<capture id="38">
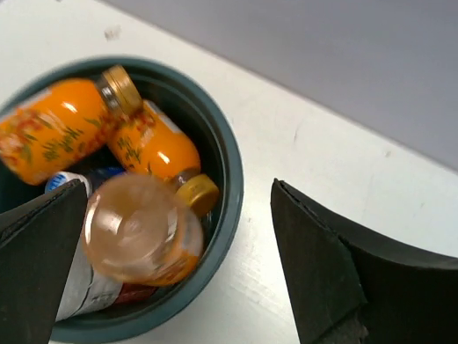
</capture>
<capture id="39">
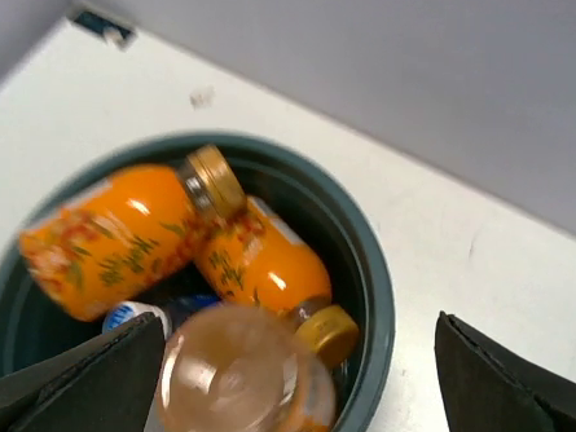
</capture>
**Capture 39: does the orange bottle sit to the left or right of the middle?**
left

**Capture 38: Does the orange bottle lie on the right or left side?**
left

